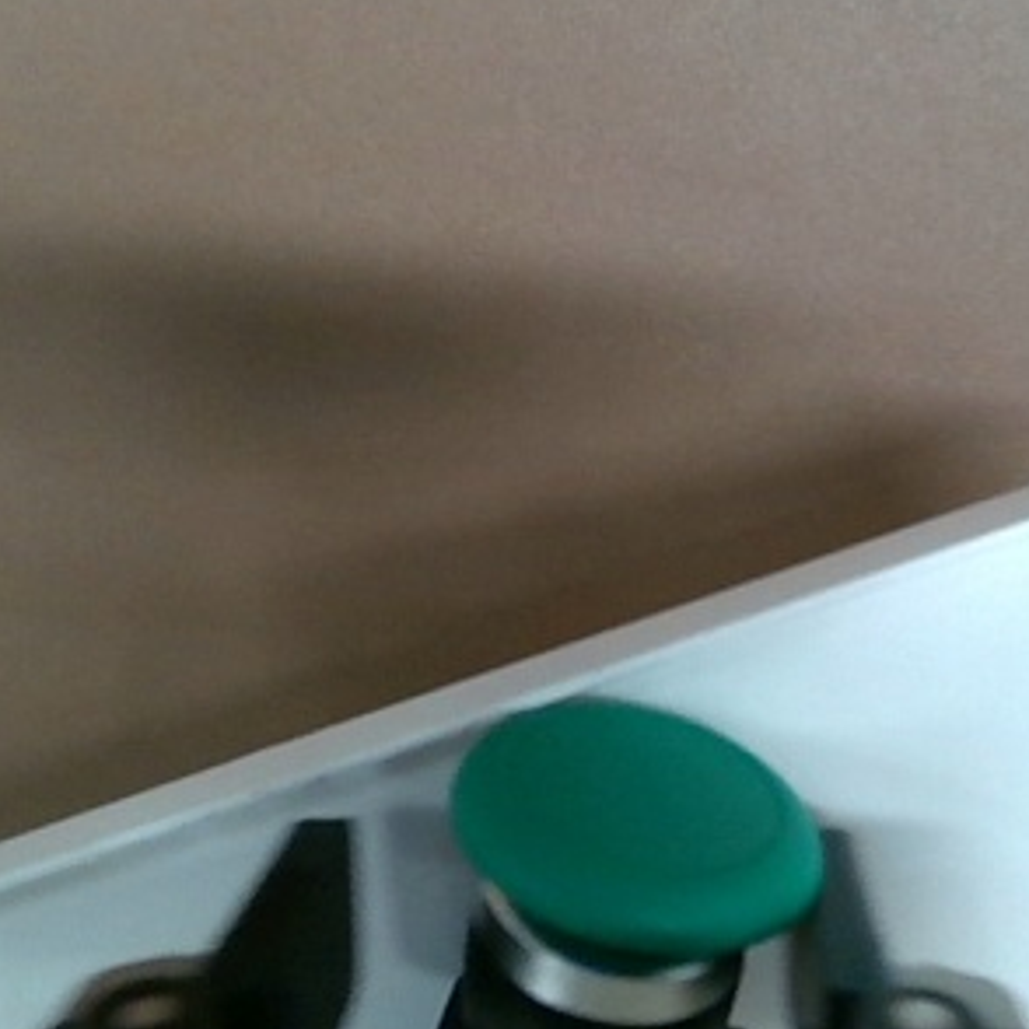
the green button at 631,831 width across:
0.038 meters
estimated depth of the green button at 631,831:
0.141 meters
